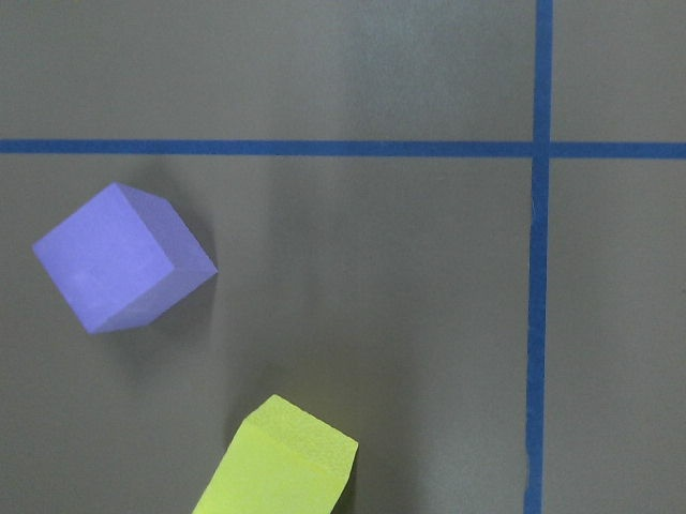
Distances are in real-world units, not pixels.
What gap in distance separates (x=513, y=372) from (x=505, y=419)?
29mm

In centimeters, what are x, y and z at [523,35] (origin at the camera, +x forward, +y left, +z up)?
(30.4, -11.1, 13.5)

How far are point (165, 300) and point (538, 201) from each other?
23.3 cm

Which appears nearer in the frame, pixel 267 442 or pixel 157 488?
pixel 267 442

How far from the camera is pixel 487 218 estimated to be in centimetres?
30.3

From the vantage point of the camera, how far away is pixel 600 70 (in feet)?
0.976

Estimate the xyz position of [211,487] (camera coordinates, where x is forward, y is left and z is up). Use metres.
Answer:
(0.236, 0.063, -0.111)

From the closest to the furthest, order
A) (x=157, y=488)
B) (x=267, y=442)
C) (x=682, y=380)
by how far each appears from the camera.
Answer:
(x=267, y=442) < (x=682, y=380) < (x=157, y=488)

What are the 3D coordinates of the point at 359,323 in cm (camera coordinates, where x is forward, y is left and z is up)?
(31.0, -1.0, -4.3)

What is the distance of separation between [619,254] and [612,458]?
120 mm

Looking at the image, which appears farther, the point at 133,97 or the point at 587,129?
the point at 133,97

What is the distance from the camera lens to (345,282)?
0.312m

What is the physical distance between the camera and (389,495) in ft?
0.999

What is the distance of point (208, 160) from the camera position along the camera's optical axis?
327 millimetres

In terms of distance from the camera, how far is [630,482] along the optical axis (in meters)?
0.287

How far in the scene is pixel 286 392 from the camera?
31.4 cm

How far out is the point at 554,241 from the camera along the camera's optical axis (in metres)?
0.297

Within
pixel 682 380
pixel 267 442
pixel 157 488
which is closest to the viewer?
pixel 267 442

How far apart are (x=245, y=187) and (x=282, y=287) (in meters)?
0.069

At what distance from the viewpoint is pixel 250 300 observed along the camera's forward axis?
320 millimetres

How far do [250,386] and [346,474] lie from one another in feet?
0.313

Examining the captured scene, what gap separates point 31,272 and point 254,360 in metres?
0.169

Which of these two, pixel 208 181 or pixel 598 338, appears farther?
pixel 208 181
